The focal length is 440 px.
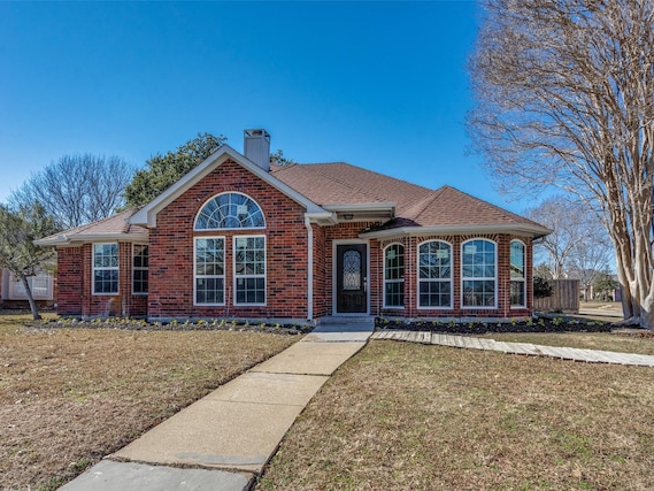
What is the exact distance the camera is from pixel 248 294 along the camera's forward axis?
473 inches

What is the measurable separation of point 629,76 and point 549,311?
36.1 ft

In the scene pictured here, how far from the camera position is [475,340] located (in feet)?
29.9

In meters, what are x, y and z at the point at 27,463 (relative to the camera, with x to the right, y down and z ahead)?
(-2.24, 1.63, 3.27)

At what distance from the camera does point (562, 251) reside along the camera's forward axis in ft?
110

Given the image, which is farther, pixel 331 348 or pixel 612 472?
pixel 331 348

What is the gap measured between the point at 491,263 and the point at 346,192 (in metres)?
4.62

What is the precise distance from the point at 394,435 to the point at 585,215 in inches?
1234

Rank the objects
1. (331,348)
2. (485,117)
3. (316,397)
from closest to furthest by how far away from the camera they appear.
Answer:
(316,397) → (331,348) → (485,117)

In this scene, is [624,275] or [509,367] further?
[624,275]

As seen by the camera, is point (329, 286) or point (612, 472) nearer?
point (612, 472)

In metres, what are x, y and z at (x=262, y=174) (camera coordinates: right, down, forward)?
(-1.72, -1.90, 11.72)

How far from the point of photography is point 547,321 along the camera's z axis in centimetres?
1278

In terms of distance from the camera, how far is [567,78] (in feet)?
36.6

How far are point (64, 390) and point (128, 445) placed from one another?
2233 mm

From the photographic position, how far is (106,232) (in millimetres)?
13689

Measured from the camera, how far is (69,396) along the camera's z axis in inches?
200

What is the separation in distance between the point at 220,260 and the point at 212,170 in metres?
2.50

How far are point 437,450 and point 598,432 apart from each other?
1.62 metres

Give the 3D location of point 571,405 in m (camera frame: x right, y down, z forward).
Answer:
(2.68, 1.75, 4.85)

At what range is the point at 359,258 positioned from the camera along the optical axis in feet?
44.1

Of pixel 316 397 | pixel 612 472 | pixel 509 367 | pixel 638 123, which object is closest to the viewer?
pixel 612 472

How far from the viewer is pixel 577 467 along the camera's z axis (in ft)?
11.0
